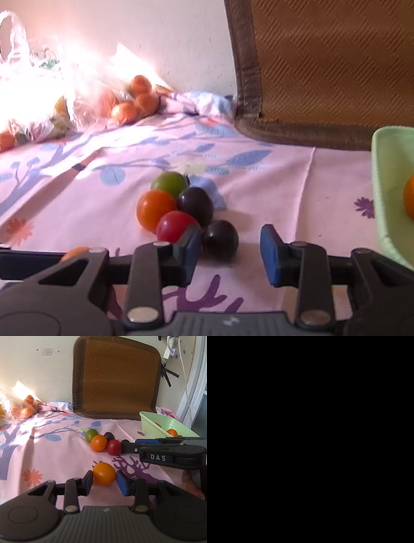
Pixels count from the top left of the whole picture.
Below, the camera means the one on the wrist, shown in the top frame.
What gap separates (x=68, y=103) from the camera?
1.245 feet

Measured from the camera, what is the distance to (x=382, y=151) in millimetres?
197

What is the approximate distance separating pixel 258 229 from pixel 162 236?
6.8cm

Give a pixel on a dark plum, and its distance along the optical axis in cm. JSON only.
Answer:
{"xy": [220, 239], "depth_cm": 17.0}

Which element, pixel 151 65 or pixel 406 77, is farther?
pixel 151 65

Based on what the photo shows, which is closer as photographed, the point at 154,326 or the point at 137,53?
the point at 154,326

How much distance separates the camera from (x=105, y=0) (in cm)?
42.7

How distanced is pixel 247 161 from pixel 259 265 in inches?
5.37

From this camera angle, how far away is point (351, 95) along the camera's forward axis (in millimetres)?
344

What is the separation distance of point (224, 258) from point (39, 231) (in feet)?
0.529

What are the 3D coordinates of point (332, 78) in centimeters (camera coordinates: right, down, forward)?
(16.4, -11.8, 34.8)

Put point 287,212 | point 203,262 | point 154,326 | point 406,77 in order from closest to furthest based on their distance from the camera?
1. point 154,326
2. point 203,262
3. point 287,212
4. point 406,77

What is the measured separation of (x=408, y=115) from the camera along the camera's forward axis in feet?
1.013

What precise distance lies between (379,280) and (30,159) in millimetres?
401

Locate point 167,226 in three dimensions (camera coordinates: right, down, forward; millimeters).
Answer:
(-24, 36, 175)

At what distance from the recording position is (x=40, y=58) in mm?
416

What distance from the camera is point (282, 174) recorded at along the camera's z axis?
0.833 ft

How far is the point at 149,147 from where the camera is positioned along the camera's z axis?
0.341 meters
